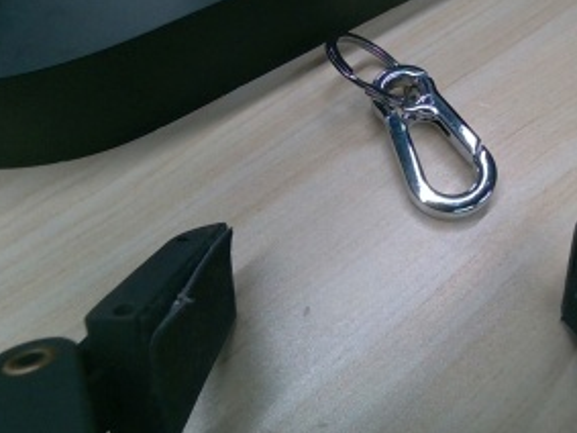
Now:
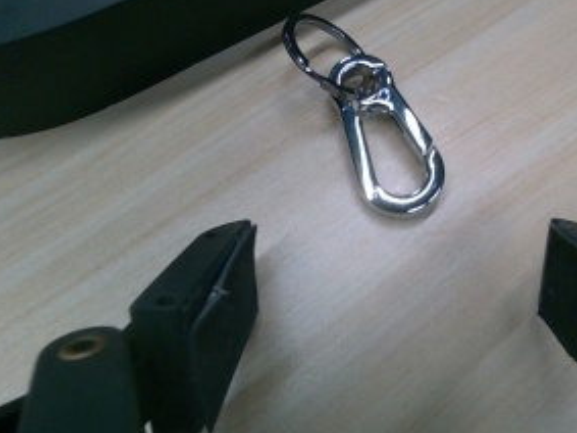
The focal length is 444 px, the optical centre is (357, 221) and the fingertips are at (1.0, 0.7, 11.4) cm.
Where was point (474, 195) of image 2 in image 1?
[527, 194]
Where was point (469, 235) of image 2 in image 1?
[528, 234]
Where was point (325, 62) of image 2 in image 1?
[367, 75]
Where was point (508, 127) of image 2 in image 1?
[554, 128]
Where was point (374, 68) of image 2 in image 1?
[415, 76]
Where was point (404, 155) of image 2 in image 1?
[451, 159]
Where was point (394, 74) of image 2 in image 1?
[435, 81]
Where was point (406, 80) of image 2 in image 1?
[447, 90]
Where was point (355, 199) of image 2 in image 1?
[405, 203]
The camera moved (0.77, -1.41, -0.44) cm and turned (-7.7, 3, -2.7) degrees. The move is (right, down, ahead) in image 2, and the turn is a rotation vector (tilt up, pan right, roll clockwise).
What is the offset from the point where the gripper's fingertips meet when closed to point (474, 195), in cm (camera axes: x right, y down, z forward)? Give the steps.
In image 1: (527, 194)
Lens distortion: small
Corrected for the turn = (527, 194) rotated by (7.7, -3, 2.7) degrees = (506, 142)
Shift in y = 142 - 195 = -53 px
Pixels from centre = 142 - 221 = -79 px
Depth = (focal length * move down - pixels from centre * move ahead) / shift = (444 * (-1.41) - (-79) * (-0.44)) / (-53) = (-626.04 - 34.76) / (-53) = -660.8 / (-53) = 12.5 cm
Right of the camera = (x - centre x) * depth / focal length = (474 - 357) * 12.5 / 444 = 3.3 cm
Down from the camera = (y - centre y) * depth / focal length = (195 - 221) * 12.5 / 444 = -0.7 cm
Offset = (right, down, depth) - fingertips = (3.3, -0.7, 12.5) - (1.0, 0.7, 11.4) = (2.3, -1.4, 1.1) cm
Would closing now pinch that exact spot? no
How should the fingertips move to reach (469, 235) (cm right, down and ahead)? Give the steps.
In image 1: (528, 234)
Lens distortion: small
Corrected for the turn = (528, 234) rotated by (7.7, -3, 2.7) degrees = (503, 182)
Shift in y = 182 - 235 = -53 px
Pixels from centre = 182 - 221 = -39 px
Depth = (focal length * move down - pixels from centre * move ahead) / shift = (444 * (-1.41) - (-39) * (-0.44)) / (-53) = (-626.04 - 17.16) / (-53) = -643.2 / (-53) = 12.1 cm
Right of the camera = (x - centre x) * depth / focal length = (469 - 357) * 12.1 / 444 = 3.1 cm
Down from the camera = (y - centre y) * depth / focal length = (235 - 221) * 12.1 / 444 = 0.4 cm
Offset = (right, down, depth) - fingertips = (3.1, 0.4, 12.1) - (1.0, 0.7, 11.4) = (2.1, -0.3, 0.7) cm
Would closing now pinch that exact spot? maybe
